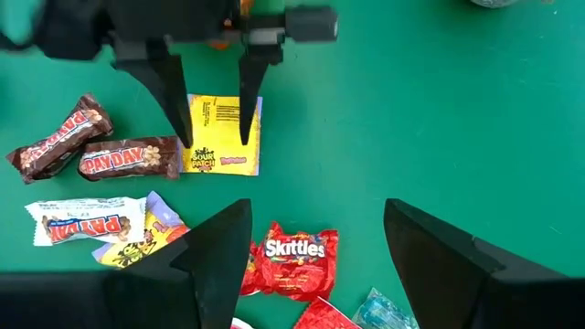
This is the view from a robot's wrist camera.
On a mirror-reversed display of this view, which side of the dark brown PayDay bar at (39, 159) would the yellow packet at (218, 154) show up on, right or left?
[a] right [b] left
b
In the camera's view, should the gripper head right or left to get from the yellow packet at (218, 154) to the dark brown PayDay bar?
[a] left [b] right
a
